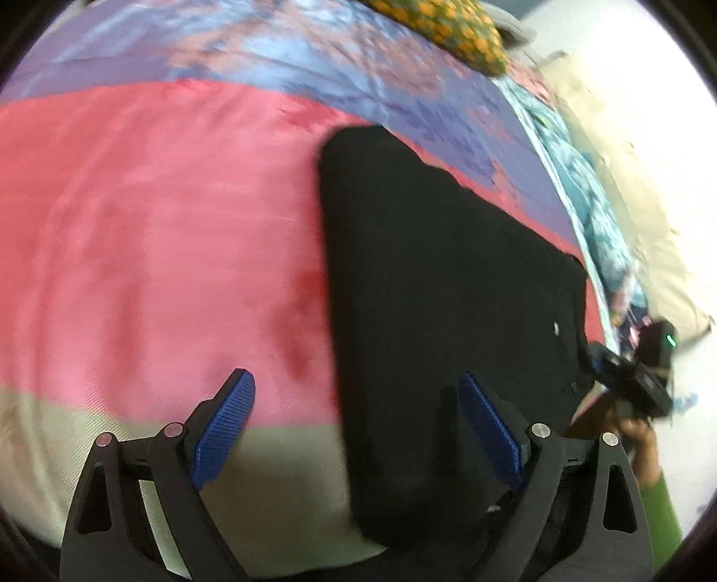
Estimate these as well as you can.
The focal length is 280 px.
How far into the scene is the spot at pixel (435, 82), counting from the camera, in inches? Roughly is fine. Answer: 16 inches
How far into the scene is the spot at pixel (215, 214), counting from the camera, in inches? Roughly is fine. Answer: 6 inches
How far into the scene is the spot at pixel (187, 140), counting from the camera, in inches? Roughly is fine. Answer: 6 inches
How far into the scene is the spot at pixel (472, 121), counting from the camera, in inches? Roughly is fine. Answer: 17 inches
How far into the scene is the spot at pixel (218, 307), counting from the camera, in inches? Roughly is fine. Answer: 5 inches
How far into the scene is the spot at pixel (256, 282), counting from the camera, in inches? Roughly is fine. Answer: 6 inches
